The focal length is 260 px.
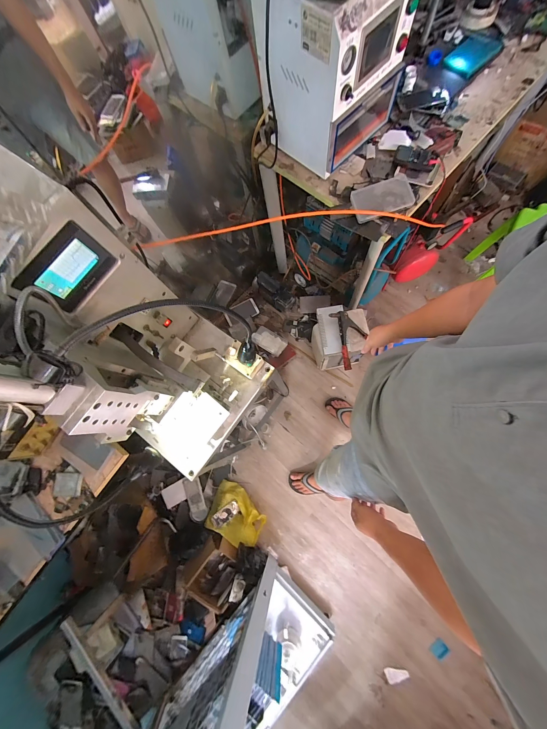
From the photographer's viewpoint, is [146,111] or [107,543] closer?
[107,543]

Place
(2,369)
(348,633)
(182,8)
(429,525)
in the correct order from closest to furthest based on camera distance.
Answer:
(2,369), (429,525), (182,8), (348,633)

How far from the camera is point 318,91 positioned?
2.060 feet

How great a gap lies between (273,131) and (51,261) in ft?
2.620

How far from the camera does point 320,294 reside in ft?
4.943

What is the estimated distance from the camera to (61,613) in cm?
106.0

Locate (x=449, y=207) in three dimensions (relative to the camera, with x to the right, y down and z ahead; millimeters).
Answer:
(950, -849, 1368)

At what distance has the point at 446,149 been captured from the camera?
79.2 centimetres

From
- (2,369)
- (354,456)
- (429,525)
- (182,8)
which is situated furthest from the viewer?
(182,8)

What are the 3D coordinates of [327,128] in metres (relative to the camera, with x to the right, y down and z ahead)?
(0.151, -0.656, 0.701)

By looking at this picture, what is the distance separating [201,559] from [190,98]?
2.008 meters

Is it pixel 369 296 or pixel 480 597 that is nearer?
pixel 480 597

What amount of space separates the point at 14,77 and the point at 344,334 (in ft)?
5.497

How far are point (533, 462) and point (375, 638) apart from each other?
61.72 inches

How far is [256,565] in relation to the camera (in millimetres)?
1131

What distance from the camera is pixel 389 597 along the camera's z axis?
1196mm

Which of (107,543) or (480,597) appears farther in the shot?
(107,543)

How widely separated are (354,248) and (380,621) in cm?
172.1

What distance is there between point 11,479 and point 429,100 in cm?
171.8

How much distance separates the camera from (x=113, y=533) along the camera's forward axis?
1173 mm

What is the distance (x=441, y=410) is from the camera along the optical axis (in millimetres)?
276

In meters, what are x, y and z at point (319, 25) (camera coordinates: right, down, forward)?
(0.096, -0.697, 0.519)

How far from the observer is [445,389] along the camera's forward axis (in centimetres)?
27.3
